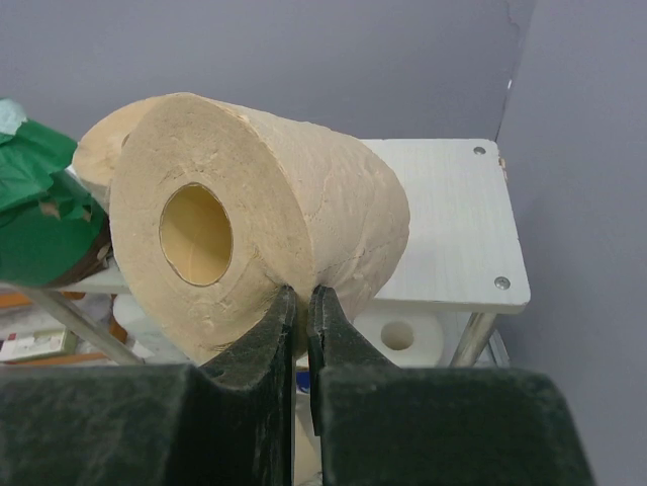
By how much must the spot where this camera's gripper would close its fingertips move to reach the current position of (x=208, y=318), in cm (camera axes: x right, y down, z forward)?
(-3.9, 1.1, 0.8)

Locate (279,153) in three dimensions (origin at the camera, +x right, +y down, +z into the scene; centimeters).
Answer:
(-1.5, -3.0, 13.0)

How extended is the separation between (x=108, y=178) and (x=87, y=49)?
0.928 feet

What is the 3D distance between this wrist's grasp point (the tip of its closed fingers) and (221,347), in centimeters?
4.1

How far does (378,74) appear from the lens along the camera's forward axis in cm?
50.5

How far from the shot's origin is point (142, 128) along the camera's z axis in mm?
147

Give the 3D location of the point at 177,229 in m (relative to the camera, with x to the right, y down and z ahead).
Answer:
(-0.061, -0.006, 0.163)

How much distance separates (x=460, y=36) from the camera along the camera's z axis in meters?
0.477

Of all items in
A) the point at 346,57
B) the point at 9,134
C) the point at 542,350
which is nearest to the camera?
the point at 9,134

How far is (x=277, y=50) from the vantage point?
471 millimetres

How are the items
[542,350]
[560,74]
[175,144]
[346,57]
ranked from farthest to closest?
[542,350] > [346,57] > [560,74] > [175,144]

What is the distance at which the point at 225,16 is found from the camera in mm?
439

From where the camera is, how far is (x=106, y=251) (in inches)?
13.97

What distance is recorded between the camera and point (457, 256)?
0.336m

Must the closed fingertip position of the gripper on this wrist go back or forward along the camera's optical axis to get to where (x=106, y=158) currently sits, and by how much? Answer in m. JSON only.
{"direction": "forward", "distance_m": 0.137}

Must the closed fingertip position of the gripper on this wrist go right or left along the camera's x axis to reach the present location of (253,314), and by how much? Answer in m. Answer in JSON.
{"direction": "left", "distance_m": 0.020}

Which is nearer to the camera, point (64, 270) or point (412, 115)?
point (64, 270)

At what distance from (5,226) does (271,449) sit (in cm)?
30.1

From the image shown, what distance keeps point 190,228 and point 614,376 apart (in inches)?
17.93

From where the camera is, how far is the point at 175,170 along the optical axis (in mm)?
148

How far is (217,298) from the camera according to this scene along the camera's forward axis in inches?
6.02

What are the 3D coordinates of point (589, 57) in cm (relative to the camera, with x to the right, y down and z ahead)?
(25.8, -18.3, 38.4)

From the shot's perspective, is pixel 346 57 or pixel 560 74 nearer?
pixel 560 74

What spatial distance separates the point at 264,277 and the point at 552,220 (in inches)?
18.15
